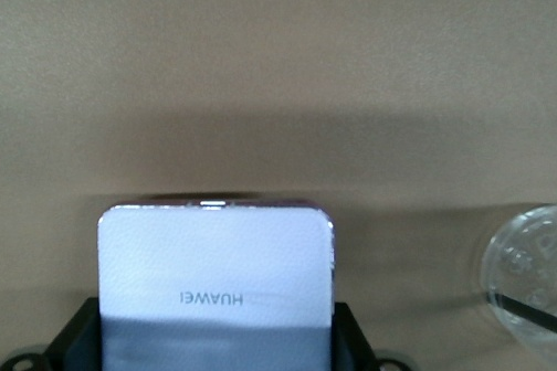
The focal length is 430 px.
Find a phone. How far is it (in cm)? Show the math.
Pixel: (217, 286)
Endpoints: (101, 311), (332, 311)
Size in pixels = 332 − 101 = 231 px
Actual size ≈ 7.4 cm
Depth = focal length × actual size / size in pixels = 430 × 7.4 / 231 = 13.8 cm
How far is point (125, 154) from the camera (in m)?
0.163
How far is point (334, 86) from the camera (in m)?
0.169
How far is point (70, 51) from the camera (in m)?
0.155
